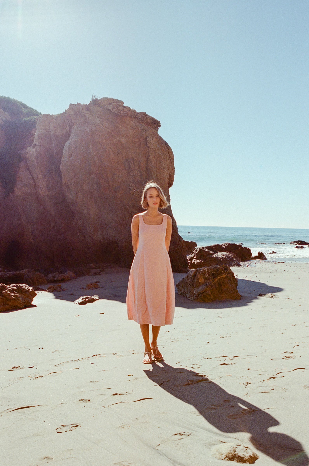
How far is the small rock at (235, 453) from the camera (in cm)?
160.1
